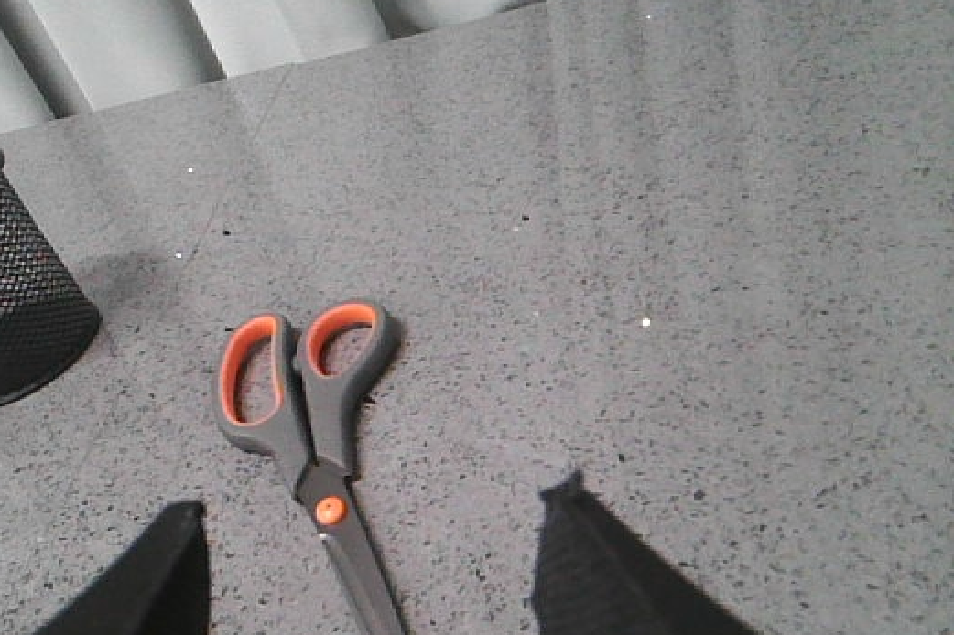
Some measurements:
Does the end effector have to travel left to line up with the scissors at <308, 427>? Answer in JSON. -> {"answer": true}
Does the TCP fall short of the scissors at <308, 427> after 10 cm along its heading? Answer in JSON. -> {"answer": true}
